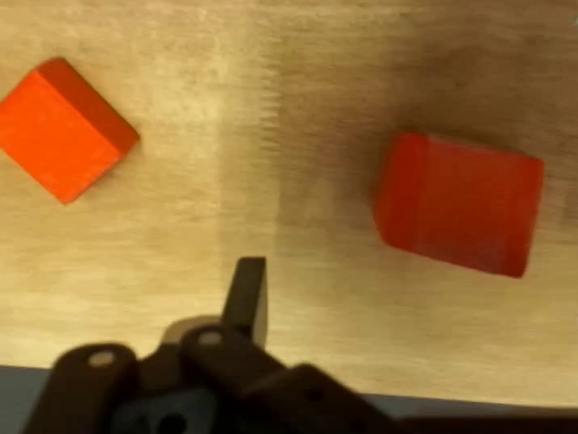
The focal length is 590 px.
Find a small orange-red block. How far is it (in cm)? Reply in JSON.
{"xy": [60, 131], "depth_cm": 16.9}
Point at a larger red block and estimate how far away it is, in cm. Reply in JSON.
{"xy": [458, 203], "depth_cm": 15.6}
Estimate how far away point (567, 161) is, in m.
0.184
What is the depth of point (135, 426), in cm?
10.9
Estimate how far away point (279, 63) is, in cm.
17.3
